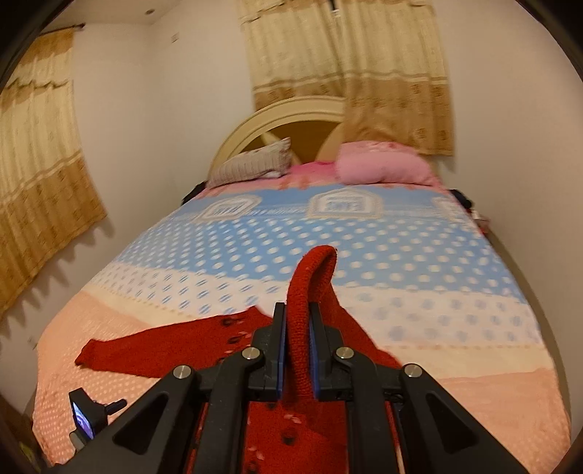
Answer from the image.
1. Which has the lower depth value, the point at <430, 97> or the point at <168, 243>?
The point at <168, 243>
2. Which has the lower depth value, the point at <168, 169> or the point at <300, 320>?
The point at <300, 320>
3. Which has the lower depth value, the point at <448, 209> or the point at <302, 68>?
The point at <448, 209>
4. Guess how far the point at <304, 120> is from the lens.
146.7 cm
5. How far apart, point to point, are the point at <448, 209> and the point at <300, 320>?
97.4 cm
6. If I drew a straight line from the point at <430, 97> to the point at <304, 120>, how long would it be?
97.5 cm
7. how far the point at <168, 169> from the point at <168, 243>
158.0 cm
